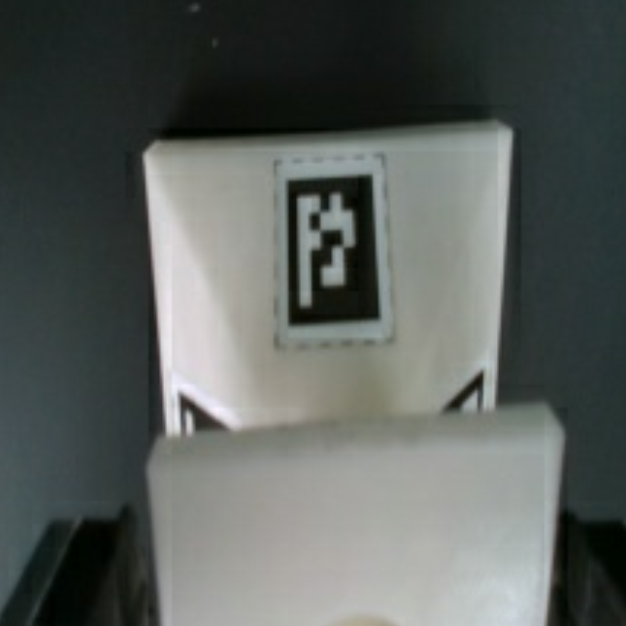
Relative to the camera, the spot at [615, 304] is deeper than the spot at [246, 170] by 2 centimetres.
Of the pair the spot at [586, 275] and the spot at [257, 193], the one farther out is the spot at [586, 275].
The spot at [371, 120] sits 12 centimetres from the camera.
